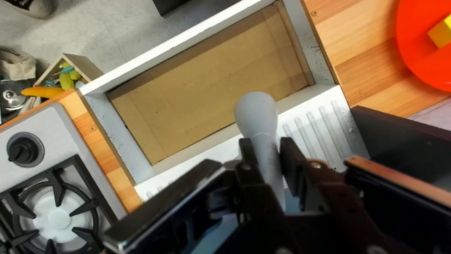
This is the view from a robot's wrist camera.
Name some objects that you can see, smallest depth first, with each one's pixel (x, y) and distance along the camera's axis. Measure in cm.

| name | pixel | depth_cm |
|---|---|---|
| red plate | [431, 64] | 32.3 |
| gas stove | [55, 197] | 34.2 |
| brown cardboard sheet | [169, 107] | 45.1 |
| orange toy carrot | [45, 92] | 78.7 |
| beige cloth bag | [15, 65] | 80.3 |
| wooden box | [88, 71] | 82.7 |

